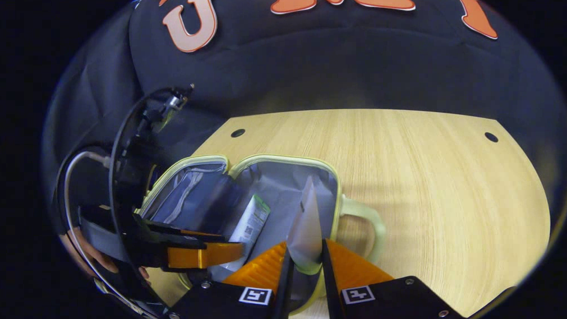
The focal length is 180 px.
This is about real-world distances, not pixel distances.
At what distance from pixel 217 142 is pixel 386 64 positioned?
59.3cm

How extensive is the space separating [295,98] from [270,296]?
1.902ft

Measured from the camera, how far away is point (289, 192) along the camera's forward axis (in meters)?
0.346

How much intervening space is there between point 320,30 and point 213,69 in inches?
14.61

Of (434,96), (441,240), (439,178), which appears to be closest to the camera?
(441,240)

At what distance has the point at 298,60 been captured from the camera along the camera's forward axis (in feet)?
1.419

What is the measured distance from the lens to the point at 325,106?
553 millimetres

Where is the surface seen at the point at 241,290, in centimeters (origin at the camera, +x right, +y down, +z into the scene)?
(-2.4, 7.4, 6.6)

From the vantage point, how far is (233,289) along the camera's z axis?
66mm

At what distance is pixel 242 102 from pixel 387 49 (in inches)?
20.19

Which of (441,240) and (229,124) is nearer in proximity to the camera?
(441,240)

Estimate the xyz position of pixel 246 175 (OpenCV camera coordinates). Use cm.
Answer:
(-7.5, 3.7, 36.0)

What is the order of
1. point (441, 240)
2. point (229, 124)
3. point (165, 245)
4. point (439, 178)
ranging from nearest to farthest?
point (165, 245), point (441, 240), point (439, 178), point (229, 124)

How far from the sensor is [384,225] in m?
0.241

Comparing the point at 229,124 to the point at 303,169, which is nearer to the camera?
the point at 303,169

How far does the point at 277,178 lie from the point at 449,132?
1.620 feet

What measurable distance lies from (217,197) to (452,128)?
642mm

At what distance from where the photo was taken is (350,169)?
0.357 meters

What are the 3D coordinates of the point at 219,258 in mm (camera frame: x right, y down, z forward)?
(-81, 130, 174)

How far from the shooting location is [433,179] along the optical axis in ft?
0.878

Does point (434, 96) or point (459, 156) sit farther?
point (434, 96)

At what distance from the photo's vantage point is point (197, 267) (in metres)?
0.140

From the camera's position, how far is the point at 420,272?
15.3cm
